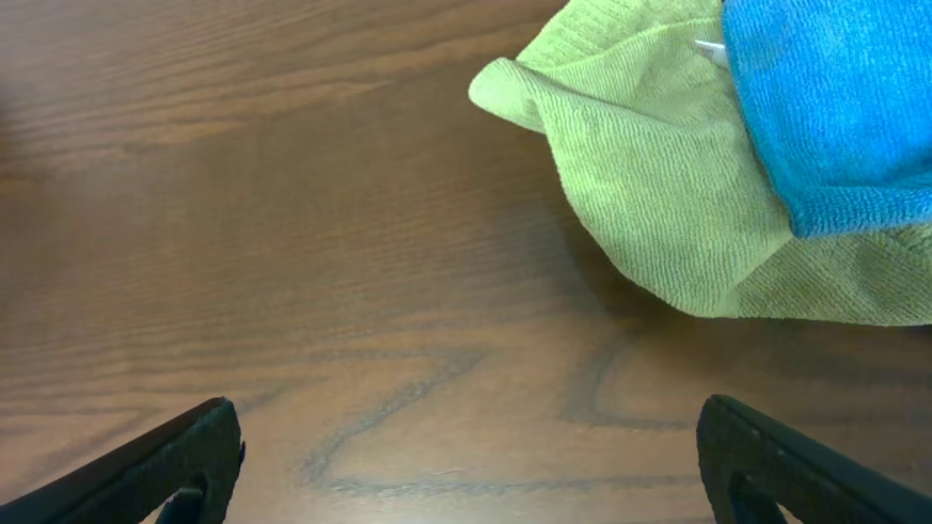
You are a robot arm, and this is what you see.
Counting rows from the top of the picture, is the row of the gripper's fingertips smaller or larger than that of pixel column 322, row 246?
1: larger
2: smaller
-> 1: larger
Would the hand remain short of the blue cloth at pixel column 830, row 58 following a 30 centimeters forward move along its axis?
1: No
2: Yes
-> 1: No
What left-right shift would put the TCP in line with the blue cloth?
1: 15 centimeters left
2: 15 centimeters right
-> 2: 15 centimeters right
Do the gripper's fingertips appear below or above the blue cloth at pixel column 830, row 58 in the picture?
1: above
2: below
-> 2: below
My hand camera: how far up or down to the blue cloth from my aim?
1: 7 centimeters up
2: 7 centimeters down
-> 1: 7 centimeters up
